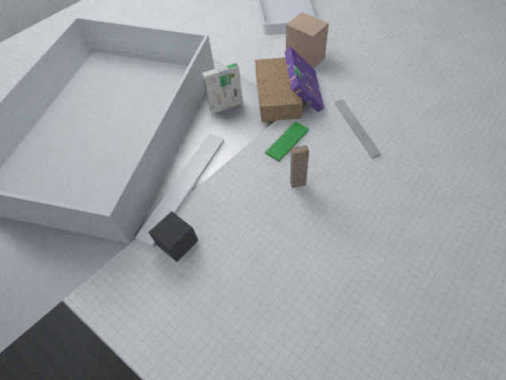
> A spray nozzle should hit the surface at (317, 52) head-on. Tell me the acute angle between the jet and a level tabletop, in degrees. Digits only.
0
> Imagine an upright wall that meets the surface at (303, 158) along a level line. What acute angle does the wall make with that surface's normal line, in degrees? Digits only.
90
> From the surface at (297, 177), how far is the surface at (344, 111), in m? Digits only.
0.190
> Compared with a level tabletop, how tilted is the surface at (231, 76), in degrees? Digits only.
90
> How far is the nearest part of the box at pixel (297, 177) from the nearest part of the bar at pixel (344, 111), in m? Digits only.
0.123
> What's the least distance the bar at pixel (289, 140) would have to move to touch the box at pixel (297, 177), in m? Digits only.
0.046
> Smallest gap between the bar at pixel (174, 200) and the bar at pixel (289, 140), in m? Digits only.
0.076
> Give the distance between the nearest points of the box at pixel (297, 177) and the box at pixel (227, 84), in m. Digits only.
0.200
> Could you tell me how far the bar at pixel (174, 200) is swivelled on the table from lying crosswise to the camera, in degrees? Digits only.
65
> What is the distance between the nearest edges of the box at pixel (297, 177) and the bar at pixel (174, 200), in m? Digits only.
0.137
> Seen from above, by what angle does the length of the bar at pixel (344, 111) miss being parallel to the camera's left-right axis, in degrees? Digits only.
71
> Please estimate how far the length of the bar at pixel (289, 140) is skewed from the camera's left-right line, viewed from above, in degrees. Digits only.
51
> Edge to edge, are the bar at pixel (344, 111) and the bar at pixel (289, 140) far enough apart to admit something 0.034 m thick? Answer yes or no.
Yes.
